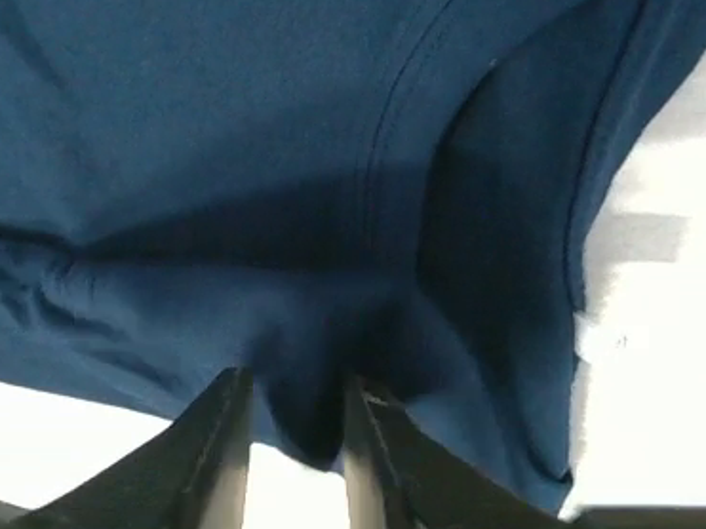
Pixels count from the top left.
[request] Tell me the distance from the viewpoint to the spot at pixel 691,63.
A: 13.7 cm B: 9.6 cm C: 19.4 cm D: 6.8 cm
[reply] A
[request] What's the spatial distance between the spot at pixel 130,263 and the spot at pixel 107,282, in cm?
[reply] 0.9 cm.
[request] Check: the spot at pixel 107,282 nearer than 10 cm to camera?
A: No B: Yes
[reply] A
